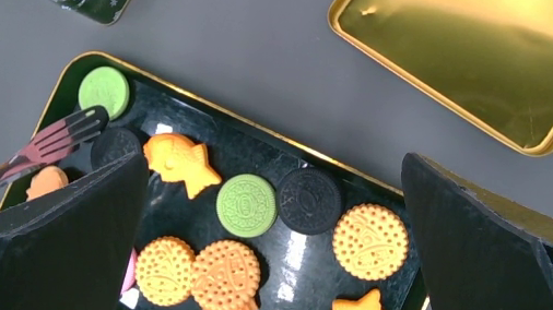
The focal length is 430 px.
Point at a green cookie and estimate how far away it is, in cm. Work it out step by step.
Pixel: (246, 207)
Edges: (246, 175), (246, 237)
Apparent span = 237 - 175 = 62 px
True span ≈ 4.4 cm
Depth = focal length * true span / apparent span = 430 * 4.4 / 62 = 30.5 cm
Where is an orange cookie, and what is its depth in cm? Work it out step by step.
Pixel: (369, 238)
Edges: (371, 204), (371, 279)
Apparent span = 279 - 204 = 75 px
True span ≈ 4.8 cm
Depth = focal length * true span / apparent span = 430 * 4.8 / 75 = 27.5 cm
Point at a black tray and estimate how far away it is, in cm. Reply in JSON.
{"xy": [304, 278], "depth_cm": 29.7}
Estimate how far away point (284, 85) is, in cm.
32.3
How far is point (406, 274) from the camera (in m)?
0.282
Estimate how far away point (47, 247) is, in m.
0.086
